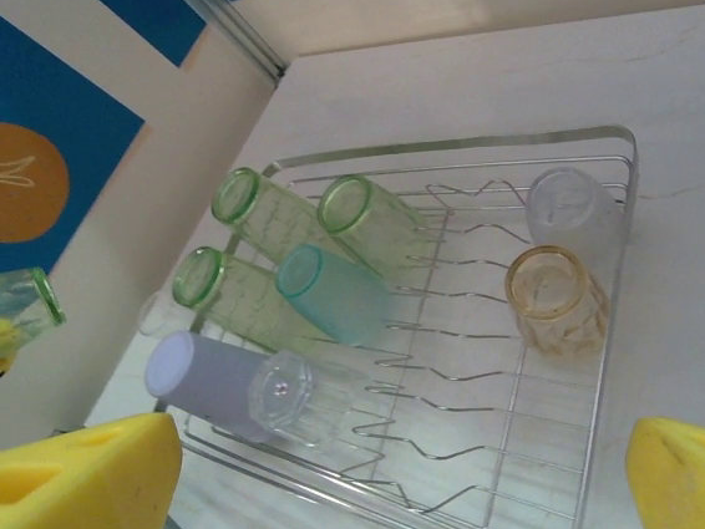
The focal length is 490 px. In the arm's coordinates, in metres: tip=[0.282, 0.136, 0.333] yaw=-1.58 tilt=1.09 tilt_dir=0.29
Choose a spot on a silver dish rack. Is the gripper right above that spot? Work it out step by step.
Silver dish rack: at (633, 171)
Where the gripper would land: (630, 523)
Error right in the picture ≈ 0.065 m
Error up in the picture ≈ 0.280 m
Picture right, in the arm's axes = (cos(yaw), sin(yaw)) = (cos(-1.58), sin(-1.58)) = (-0.009, -1.000)
Picture up, in the arm's axes = (-sin(yaw), cos(yaw)) = (1.000, -0.009)
Move = error right × picture right + error up × picture up = 0.065 × (-0.009, -1.000) + 0.280 × (1.000, -0.009) = (0.279, -0.068) m
Goal = tip + move = (0.282, 0.136) + (0.279, -0.068) = (0.561, 0.068) m
Length of the move = √(0.279² + (-0.068)²) = 0.287 m
Lined up (within 0.02 m)? 0.287 ≥ 0.02, so no
